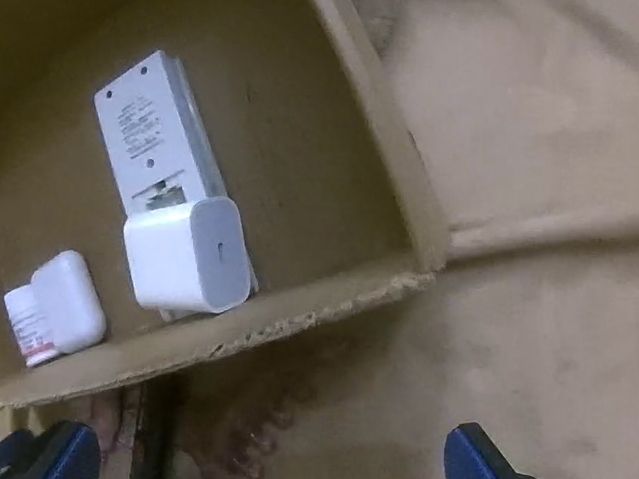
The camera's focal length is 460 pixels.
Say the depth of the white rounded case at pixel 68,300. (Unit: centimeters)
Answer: About 23.8 centimeters
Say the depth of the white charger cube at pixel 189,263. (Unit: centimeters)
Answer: About 16.5 centimeters
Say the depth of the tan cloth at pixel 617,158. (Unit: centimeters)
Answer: About 13.3 centimeters
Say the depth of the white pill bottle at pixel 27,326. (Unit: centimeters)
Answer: About 25.0 centimeters
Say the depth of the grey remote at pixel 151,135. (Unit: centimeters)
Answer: About 19.4 centimeters
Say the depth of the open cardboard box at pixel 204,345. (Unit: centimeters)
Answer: About 12.0 centimeters
